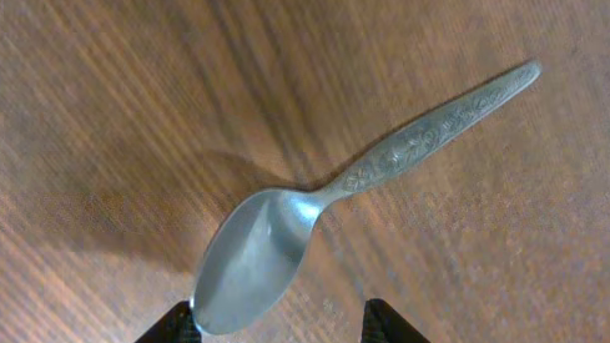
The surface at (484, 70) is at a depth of 134 mm.
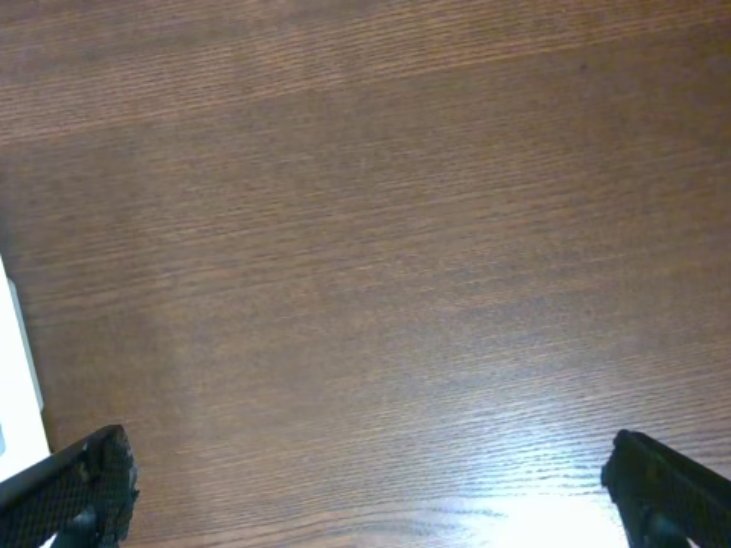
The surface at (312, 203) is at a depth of 290 mm.
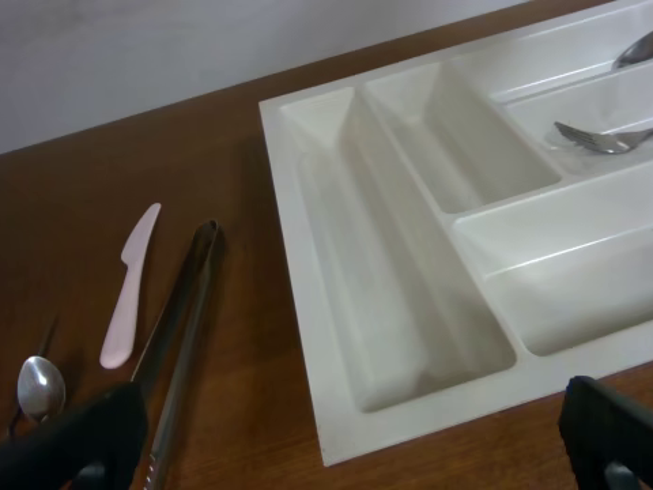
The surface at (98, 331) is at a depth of 321 mm.
